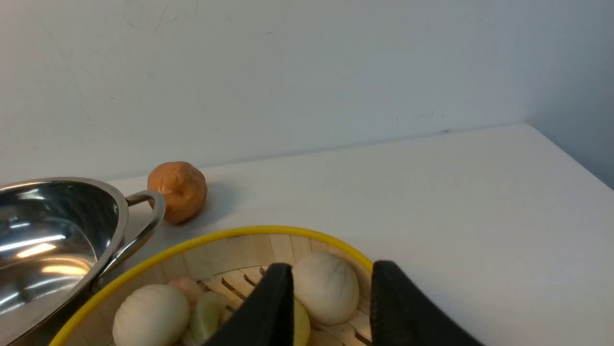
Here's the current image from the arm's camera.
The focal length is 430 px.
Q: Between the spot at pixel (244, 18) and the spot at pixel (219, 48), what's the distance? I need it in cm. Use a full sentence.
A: The direct distance between the spot at pixel (244, 18) and the spot at pixel (219, 48) works out to 4.7 cm.
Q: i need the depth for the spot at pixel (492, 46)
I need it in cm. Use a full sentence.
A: The depth of the spot at pixel (492, 46) is 52.0 cm.
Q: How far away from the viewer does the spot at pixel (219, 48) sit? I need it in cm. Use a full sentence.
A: The camera sees the spot at pixel (219, 48) at a depth of 51.6 cm.
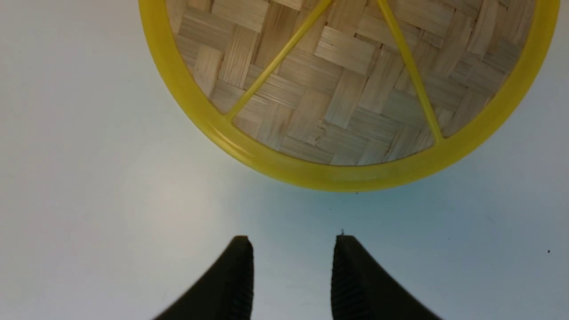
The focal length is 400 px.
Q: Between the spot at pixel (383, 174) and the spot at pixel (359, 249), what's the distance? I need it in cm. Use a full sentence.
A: The direct distance between the spot at pixel (383, 174) and the spot at pixel (359, 249) works out to 11.7 cm.
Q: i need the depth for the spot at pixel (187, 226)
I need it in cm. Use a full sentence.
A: The depth of the spot at pixel (187, 226) is 23.2 cm.
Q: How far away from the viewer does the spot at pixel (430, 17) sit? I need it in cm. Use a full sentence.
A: The camera sees the spot at pixel (430, 17) at a depth of 19.8 cm.
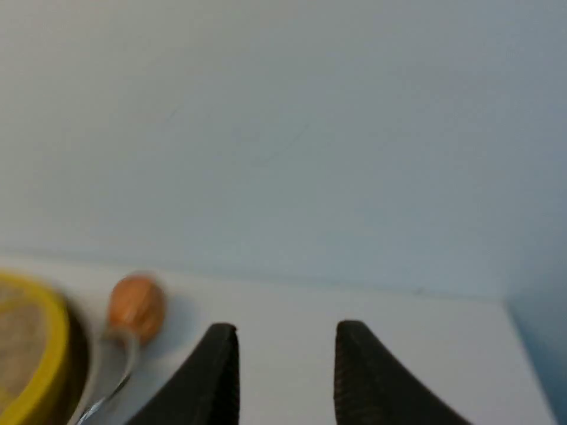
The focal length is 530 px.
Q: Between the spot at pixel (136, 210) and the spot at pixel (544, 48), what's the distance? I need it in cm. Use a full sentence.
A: The direct distance between the spot at pixel (136, 210) and the spot at pixel (544, 48) works out to 47.9 cm.
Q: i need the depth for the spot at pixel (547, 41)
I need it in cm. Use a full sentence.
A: The depth of the spot at pixel (547, 41) is 52.3 cm.
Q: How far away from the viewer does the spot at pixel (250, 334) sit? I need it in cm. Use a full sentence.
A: The camera sees the spot at pixel (250, 334) at a depth of 60.7 cm.
